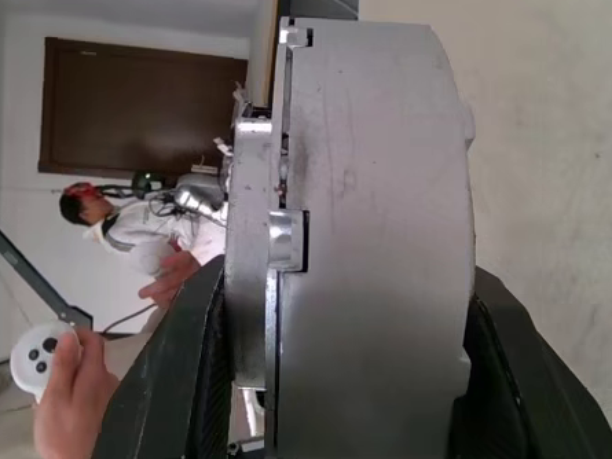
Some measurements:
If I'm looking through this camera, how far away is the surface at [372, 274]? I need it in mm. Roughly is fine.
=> 72 mm.
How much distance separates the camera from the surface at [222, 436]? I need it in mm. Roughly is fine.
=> 76 mm.
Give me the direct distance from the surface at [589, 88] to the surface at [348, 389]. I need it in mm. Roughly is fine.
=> 212 mm.
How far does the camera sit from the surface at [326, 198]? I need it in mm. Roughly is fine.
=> 74 mm.
